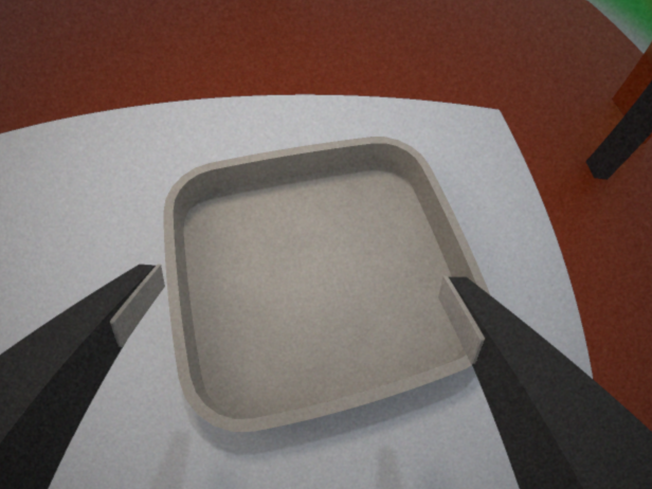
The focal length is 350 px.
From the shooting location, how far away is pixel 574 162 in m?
1.37

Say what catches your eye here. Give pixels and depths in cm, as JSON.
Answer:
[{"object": "tray", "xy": [310, 281], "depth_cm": 23.9}]

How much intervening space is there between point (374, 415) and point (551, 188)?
57.71 inches

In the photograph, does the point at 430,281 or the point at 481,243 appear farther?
the point at 481,243

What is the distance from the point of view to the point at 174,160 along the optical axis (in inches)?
11.11

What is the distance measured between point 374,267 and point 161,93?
1.52m

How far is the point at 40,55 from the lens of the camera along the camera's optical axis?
1553mm

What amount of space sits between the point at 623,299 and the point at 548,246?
1.31 m

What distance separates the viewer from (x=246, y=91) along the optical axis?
1368 millimetres

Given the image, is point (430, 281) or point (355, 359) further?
point (430, 281)

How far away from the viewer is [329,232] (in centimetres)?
25.7

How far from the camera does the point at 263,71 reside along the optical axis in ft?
4.73

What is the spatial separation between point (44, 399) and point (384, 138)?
0.889 ft

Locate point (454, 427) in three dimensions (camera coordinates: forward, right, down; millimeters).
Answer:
(201, 87, 123)

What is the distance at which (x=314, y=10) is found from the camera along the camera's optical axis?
5.857 ft

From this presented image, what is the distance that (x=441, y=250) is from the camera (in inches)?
10.08

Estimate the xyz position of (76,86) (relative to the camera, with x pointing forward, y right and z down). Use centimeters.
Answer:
(137.6, -132.7, -84.1)
